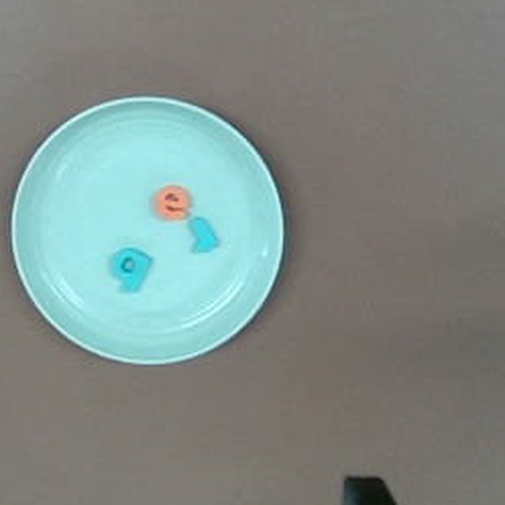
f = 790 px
### Set the gripper width for the green plate: how wide is it, in mm? Leave out the unit.
199

### The green plate — depth, in mm? Leave out the unit.
598

